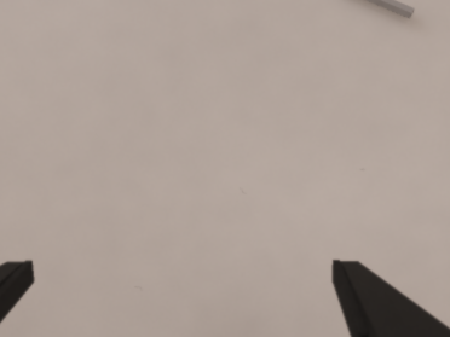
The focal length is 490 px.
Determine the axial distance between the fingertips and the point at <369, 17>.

I'd say 10.6 cm.

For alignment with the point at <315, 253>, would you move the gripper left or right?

Easy: right.

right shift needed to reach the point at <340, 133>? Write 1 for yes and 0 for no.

1

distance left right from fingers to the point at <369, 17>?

6.7 cm right, approximately.

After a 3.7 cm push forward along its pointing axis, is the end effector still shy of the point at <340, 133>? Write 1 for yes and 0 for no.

1

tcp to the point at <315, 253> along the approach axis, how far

6.2 cm from the fingertips.

